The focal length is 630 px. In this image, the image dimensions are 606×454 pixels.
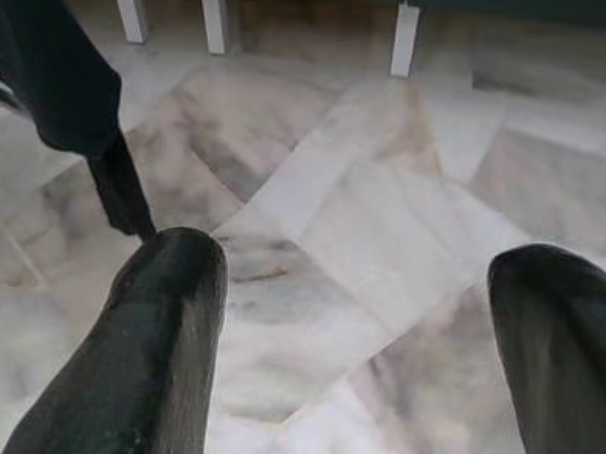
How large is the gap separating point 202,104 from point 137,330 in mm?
1225

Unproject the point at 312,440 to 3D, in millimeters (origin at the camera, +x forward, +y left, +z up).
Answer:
(805, -13, -273)

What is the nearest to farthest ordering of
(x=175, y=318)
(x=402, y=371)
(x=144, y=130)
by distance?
(x=175, y=318) < (x=402, y=371) < (x=144, y=130)

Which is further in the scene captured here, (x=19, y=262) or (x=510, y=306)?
(x=19, y=262)

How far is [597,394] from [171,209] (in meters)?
1.03

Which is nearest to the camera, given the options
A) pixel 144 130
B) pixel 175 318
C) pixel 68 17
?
pixel 175 318

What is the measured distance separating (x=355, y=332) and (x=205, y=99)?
59.8 cm

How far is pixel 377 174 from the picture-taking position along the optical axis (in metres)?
1.12

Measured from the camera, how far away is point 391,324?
0.92m

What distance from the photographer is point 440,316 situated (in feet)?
3.04

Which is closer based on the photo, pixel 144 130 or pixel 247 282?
pixel 247 282

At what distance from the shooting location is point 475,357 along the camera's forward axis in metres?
0.89

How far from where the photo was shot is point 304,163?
114.2cm

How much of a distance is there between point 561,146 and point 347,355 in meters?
0.61

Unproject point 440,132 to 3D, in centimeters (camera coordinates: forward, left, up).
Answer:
(119.8, -26.2, 17.9)

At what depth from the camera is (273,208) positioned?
106.9cm

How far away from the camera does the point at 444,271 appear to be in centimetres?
98.2

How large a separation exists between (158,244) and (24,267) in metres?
0.99

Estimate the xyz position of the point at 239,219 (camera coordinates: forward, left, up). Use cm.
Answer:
(105.3, 10.4, 1.3)

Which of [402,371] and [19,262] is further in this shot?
[19,262]

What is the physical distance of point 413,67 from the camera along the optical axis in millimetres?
1335

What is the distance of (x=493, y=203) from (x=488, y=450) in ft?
1.44

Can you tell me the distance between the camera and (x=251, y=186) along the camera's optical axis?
110.3 cm
